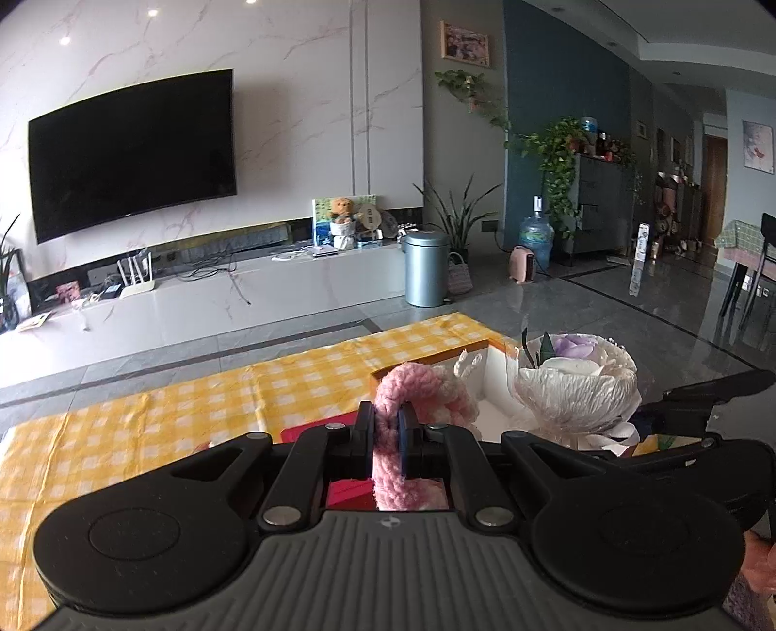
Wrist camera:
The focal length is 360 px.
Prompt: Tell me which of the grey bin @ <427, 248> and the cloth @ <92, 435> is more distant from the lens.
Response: grey bin

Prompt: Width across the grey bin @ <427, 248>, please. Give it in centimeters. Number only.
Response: 23.0

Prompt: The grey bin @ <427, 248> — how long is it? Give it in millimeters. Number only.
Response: 421

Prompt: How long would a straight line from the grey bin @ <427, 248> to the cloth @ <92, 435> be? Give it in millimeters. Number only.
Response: 1709

